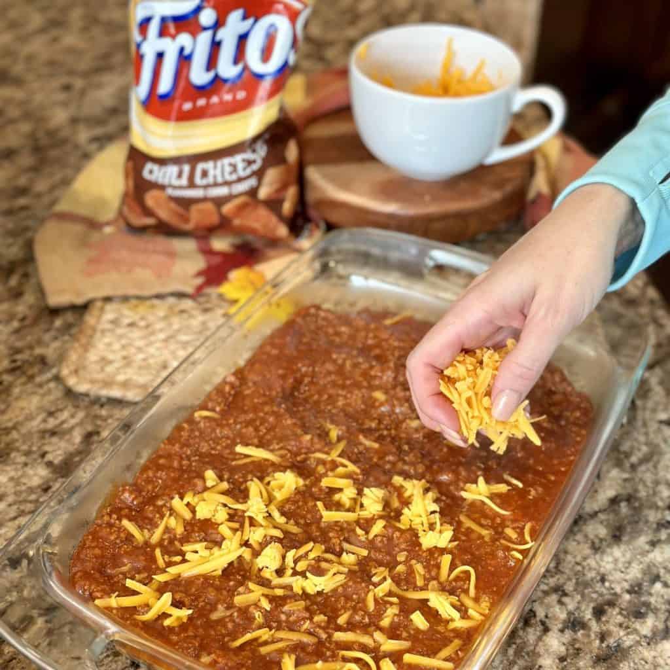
real distance the white ceramic mug @ column 441, row 118 to the round wooden slice coaster @ column 400, row 195: 7.5 centimeters.
real distance point column 23, row 265 to point column 235, row 381: 22.7 centimeters.
real distance point column 319, row 105 to point column 322, row 364: 28.7 centimeters.
depth at the white ceramic mug @ column 441, row 118: 99.2 centimeters.
